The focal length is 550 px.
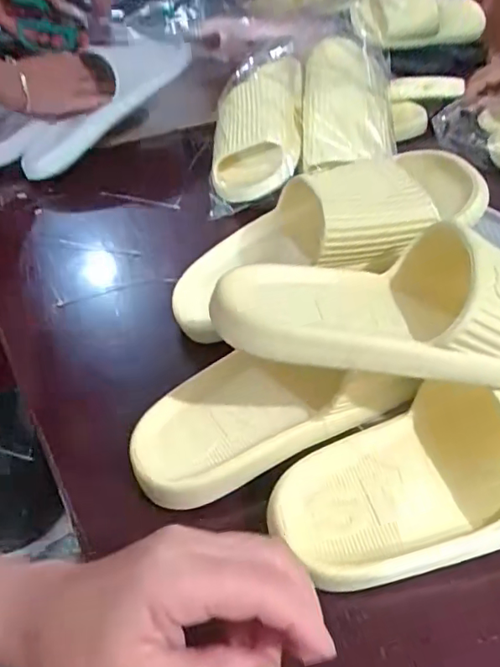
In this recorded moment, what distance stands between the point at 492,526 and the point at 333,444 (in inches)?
4.02

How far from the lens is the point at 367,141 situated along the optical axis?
629 millimetres

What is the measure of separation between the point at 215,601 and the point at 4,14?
0.72 m

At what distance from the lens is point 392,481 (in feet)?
1.13

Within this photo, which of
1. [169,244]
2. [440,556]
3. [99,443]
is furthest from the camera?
[99,443]

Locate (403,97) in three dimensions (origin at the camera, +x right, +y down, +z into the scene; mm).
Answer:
(216, -333, 770)

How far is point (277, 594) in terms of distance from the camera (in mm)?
224

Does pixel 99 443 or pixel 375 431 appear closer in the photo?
pixel 375 431

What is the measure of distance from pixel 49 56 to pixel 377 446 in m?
0.62

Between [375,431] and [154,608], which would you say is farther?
[375,431]

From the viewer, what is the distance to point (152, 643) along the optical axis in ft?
0.71

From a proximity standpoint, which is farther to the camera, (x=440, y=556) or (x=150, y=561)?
(x=440, y=556)

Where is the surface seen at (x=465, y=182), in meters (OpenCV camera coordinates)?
(0.163, -0.114, 0.416)

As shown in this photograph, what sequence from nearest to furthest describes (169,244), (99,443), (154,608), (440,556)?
(154,608)
(440,556)
(169,244)
(99,443)

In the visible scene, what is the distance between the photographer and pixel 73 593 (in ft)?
0.76

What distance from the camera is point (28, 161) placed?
0.64 m

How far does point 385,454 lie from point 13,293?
1.723 ft

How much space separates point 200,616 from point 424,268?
253 millimetres

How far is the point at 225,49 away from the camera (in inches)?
31.05

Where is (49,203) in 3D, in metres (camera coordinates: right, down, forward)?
(-0.235, -0.151, 0.641)

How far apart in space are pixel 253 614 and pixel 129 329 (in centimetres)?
53.1

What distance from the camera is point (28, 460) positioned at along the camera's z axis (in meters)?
0.86

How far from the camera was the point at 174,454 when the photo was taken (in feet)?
1.18
